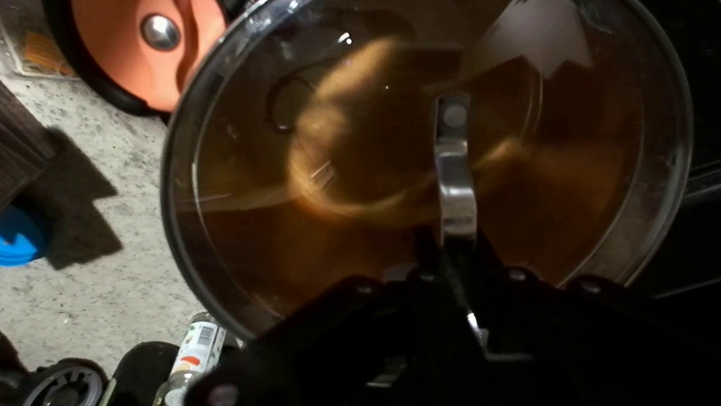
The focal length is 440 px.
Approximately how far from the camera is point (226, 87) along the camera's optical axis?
0.176 m

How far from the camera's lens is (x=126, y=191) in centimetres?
42.6

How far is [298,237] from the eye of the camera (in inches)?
9.26

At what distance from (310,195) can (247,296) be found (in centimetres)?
6.1

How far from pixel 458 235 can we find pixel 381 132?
0.086 metres

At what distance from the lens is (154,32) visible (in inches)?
6.06

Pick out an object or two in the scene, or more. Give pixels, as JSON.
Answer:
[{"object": "glass lid", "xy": [385, 169]}]

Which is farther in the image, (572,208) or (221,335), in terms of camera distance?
(221,335)

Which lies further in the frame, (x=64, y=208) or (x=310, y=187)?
(x=64, y=208)

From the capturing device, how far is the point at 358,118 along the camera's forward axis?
215 mm

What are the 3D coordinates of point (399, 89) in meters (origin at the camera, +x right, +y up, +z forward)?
(0.018, 0.053, 0.207)

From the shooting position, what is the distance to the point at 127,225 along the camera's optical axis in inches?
17.68

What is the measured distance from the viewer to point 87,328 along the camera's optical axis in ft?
1.762

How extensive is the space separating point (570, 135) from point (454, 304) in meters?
0.142

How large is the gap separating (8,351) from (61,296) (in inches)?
5.45

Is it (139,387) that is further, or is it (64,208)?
(139,387)

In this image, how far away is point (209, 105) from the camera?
176 millimetres

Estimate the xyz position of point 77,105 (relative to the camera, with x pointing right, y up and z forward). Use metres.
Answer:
(-0.239, 0.083, 0.376)
